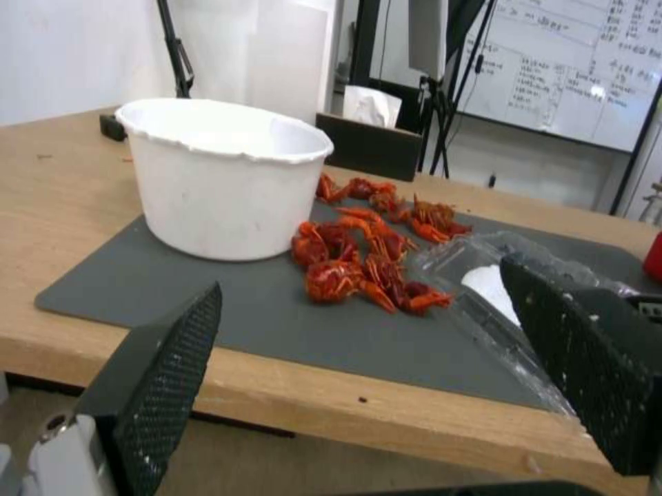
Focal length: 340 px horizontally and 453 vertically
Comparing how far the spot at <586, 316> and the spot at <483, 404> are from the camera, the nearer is the spot at <586, 316>.
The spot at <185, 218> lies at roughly 316mm from the camera.
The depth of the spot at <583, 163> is 2932mm.
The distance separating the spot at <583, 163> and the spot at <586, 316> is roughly 3634mm.
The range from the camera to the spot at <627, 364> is 70mm.
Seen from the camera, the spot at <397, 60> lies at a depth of 2597mm.
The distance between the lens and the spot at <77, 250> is 313mm.
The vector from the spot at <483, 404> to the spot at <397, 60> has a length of 2676mm.
